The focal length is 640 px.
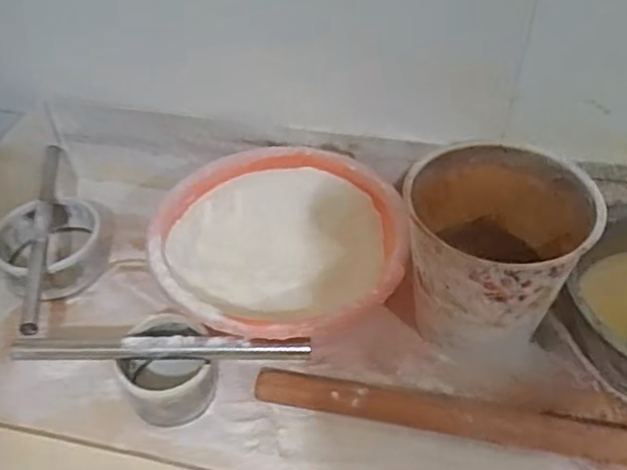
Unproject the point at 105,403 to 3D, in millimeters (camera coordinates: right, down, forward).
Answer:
(-217, 176, 656)

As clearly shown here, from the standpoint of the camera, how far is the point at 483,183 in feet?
2.265

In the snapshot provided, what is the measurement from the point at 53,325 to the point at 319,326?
325mm

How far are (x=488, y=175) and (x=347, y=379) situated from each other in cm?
25.8

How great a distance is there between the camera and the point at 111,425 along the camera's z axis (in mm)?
643

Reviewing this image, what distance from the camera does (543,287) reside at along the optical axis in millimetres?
577

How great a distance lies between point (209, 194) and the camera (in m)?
0.753

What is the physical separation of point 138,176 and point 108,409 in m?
0.379

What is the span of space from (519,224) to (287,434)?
0.331 metres

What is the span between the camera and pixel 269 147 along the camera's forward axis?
0.779 m

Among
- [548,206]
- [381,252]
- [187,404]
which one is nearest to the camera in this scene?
[187,404]

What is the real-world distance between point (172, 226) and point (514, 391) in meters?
0.406

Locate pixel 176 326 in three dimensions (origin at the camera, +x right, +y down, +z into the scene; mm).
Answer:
(-142, 95, 657)

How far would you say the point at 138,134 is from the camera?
83.6 cm

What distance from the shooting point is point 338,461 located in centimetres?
61.1

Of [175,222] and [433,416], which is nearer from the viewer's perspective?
[433,416]

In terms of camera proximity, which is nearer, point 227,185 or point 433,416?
point 433,416

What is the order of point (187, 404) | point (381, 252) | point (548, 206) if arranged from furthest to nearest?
point (381, 252), point (548, 206), point (187, 404)

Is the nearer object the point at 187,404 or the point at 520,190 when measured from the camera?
the point at 187,404

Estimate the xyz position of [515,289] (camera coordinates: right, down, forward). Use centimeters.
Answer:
(17.5, 4.8, 56.8)

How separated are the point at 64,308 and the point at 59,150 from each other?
237 millimetres

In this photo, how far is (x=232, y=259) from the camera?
0.747 metres

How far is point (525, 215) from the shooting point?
2.267 feet
